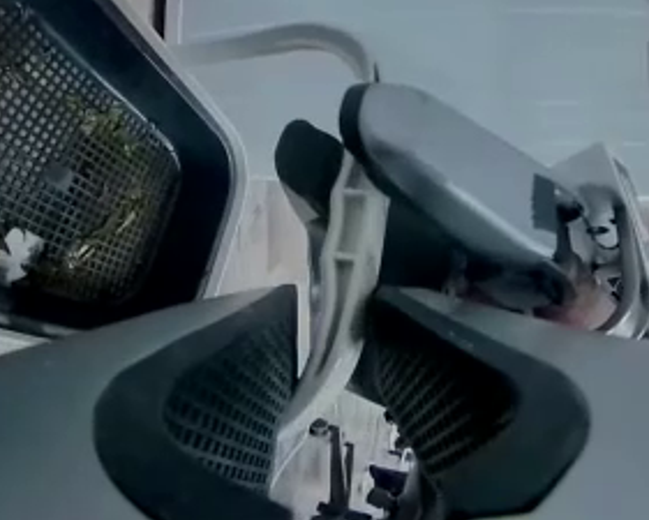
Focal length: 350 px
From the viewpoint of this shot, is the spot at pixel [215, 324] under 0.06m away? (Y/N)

N

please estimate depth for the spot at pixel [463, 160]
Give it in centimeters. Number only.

9

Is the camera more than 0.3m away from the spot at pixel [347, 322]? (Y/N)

N

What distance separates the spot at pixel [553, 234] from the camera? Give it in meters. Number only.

0.11

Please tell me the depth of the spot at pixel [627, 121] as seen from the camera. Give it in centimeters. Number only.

21

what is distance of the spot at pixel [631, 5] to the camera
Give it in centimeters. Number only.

17

